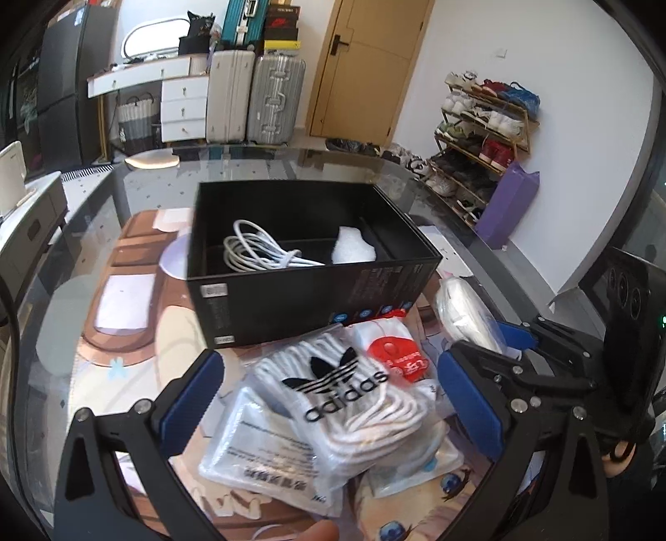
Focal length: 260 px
### If you measured straight from the black box located at (307, 287) to the point at (215, 337) with a ruler, what would you get? Report lengths in cm. Just the number. Don't guess: give not visible if it isn't shown.
7.4

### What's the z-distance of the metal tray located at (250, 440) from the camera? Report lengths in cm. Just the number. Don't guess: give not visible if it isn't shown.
not visible

### Estimate the distance between the camera and the point at (155, 366). Report lengths in cm. Just the number.
14.3

### From where the camera sits, does the point at (286, 84) lie nearer than the point at (242, 304)?
Nope

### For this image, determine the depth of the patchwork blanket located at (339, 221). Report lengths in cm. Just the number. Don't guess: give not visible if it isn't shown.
not visible

